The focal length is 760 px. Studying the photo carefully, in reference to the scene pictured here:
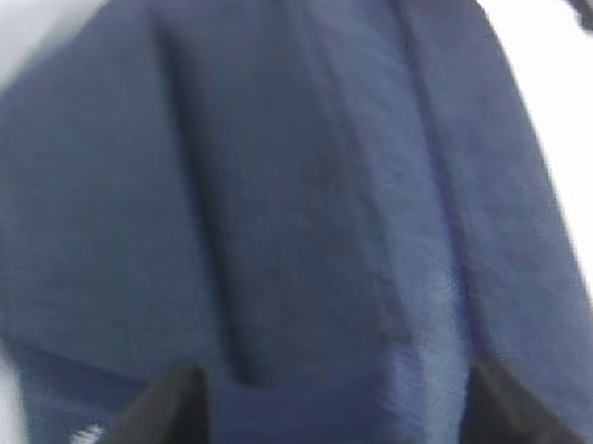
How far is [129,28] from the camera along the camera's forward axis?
245 mm

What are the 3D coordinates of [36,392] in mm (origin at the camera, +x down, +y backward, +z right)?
(64, -294, -98)

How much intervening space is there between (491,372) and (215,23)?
0.487ft

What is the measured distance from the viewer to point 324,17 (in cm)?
21.1

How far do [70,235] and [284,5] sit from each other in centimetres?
11.4

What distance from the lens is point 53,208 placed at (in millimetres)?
273

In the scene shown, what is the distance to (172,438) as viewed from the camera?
9.5cm

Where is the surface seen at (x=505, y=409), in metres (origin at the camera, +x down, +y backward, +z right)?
(0.024, -0.098, 0.027)

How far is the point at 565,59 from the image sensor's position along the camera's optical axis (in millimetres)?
717

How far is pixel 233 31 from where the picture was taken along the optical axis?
0.724 ft

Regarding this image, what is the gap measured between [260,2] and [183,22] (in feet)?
0.10

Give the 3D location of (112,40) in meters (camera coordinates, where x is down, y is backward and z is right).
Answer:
(-0.059, -0.251, -0.060)

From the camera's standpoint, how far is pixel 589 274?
0.60 m

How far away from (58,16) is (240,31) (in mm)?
195

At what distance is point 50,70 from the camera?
0.902 feet

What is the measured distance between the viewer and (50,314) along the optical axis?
0.28 meters
